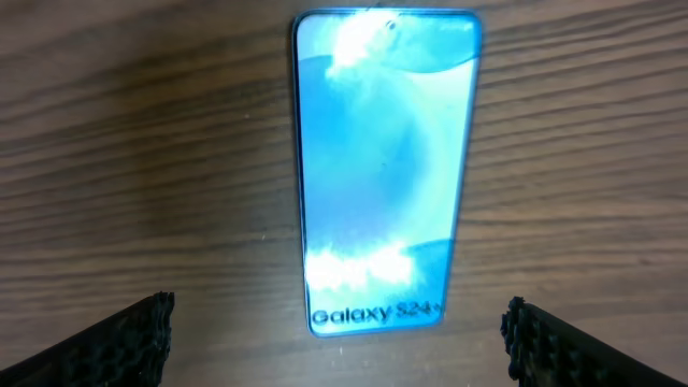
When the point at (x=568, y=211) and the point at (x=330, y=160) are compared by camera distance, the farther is the point at (x=568, y=211).
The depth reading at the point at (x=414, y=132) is 6 inches.
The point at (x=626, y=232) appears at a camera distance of 8 inches.
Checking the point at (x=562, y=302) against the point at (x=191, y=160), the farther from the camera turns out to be the point at (x=562, y=302).
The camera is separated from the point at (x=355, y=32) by 5 inches.
